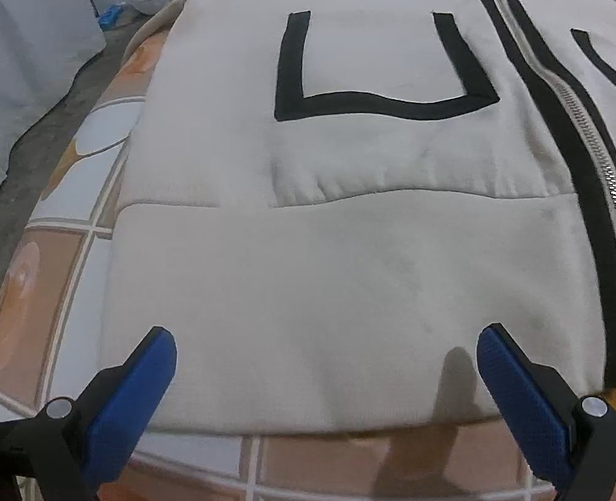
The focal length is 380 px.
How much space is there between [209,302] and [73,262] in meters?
0.084

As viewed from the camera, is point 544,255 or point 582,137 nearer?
point 544,255

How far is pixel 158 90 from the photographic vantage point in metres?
0.209

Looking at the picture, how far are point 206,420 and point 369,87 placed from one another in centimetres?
17.8

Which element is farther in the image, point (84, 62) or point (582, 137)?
point (84, 62)

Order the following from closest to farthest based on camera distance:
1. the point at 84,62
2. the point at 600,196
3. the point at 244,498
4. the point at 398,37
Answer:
1. the point at 244,498
2. the point at 600,196
3. the point at 398,37
4. the point at 84,62

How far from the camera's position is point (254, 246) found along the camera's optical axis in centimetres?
14.7

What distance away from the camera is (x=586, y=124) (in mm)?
154

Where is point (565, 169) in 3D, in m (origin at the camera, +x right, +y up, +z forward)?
(0.125, 0.038, 0.150)

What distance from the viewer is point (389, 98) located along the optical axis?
0.609 ft

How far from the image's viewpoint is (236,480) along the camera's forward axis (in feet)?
0.378

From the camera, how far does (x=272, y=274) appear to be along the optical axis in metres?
0.141

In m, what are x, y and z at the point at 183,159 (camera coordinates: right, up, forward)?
(-0.062, 0.044, 0.175)

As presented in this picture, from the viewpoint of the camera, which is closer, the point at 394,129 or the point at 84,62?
the point at 394,129

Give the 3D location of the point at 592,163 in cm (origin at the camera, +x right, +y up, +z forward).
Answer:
(13.8, 4.0, 14.2)

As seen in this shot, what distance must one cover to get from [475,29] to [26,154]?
126.3 cm

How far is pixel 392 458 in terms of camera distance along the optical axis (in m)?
0.114

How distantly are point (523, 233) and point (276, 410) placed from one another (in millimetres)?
115

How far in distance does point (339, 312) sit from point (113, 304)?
0.310 feet

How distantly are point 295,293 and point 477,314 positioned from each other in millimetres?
66

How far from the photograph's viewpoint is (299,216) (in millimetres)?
151

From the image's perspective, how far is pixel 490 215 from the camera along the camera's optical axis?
0.462 feet

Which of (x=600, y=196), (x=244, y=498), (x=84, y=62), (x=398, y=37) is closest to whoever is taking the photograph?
(x=244, y=498)
